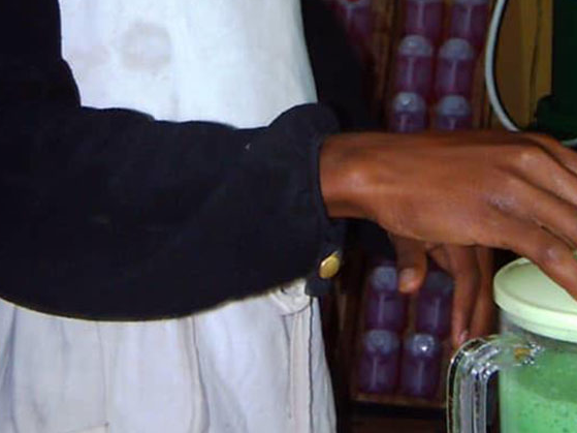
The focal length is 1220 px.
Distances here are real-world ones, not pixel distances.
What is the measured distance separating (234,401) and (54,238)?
0.30 meters

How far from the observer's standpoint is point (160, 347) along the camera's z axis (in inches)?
35.5

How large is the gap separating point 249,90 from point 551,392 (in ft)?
1.16

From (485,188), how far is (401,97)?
7.25ft

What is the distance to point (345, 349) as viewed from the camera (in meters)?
2.85

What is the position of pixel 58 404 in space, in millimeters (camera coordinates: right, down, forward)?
(-168, 137, 891)

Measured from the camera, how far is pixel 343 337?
2.85m

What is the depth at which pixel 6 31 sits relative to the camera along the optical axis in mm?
724

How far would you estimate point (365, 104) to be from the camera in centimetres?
112

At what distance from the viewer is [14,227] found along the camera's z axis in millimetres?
692

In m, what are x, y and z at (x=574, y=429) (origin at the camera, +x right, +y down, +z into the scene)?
(0.16, 0.12, 0.69)

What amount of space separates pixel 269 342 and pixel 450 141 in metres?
0.37

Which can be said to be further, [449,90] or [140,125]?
[449,90]

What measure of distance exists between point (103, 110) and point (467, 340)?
0.91 feet

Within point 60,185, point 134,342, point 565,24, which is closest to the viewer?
point 60,185

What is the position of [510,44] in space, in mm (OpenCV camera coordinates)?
(546, -422, 2990)

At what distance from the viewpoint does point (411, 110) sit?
2.79 metres

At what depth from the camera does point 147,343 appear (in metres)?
0.90

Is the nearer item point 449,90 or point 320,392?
point 320,392

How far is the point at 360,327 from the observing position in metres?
2.90

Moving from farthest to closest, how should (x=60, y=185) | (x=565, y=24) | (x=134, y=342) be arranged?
(x=565, y=24), (x=134, y=342), (x=60, y=185)

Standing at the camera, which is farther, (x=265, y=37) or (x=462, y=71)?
(x=462, y=71)

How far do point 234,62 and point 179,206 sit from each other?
282mm
